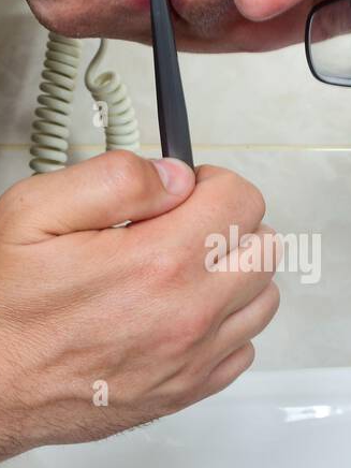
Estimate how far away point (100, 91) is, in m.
0.917
